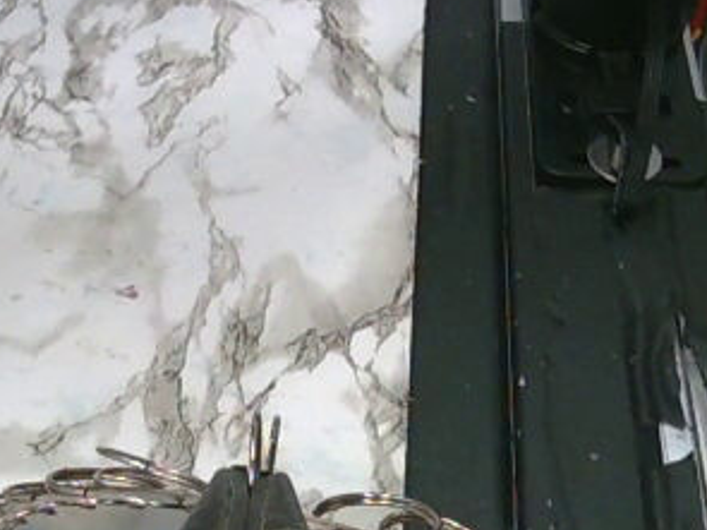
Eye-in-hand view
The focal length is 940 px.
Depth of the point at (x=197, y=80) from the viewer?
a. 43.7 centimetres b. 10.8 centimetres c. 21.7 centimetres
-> a
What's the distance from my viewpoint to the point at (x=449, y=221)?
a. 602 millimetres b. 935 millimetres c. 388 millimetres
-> c
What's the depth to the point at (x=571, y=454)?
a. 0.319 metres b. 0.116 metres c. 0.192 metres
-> a
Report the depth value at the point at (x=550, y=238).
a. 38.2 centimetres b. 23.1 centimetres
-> a
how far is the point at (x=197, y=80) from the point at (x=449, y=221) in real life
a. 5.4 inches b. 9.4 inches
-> a
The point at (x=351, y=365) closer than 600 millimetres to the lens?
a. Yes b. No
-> a
